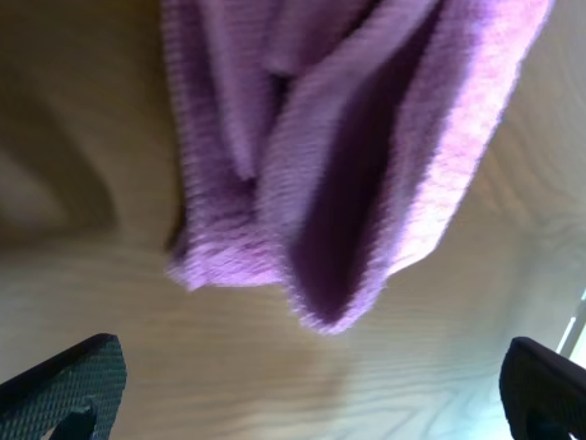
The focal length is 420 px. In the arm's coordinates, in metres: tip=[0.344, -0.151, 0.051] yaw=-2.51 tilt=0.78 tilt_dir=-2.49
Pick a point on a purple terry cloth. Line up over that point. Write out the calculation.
Purple terry cloth: pixel (344, 78)
Where the gripper would land: (208, 283)
Gap right in the image ≈ 0.030 m
Gap up in the image ≈ 0.058 m
Image right, in the arm's axes = (cos(yaw), sin(yaw)) = (cos(-2.51), sin(-2.51)) = (-0.807, -0.590)
Image up, in the arm's axes = (-sin(yaw), cos(yaw)) = (0.590, -0.807)
Move = gap right × image right + gap up × image up = 0.030 × (-0.807, -0.590) + 0.058 × (0.590, -0.807) = (0.010, -0.065) m
Target = tip + move = (0.344, -0.151) + (0.010, -0.065) = (0.354, -0.216) m
Length of the move = √(0.010² + (-0.065)²) = 0.066 m
Lined up before moving (within 0.02 m)? 0.066 ≥ 0.02, so no
